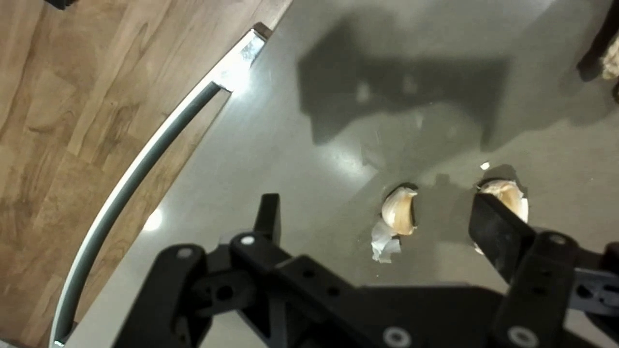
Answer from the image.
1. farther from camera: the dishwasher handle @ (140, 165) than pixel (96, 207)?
no
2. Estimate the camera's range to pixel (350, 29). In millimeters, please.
about 173 mm
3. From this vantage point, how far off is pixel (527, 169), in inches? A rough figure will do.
about 8 in
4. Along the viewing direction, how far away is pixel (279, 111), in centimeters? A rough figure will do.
about 20 cm
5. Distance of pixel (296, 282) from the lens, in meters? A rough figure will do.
about 0.09 m
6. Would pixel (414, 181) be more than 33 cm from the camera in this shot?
no
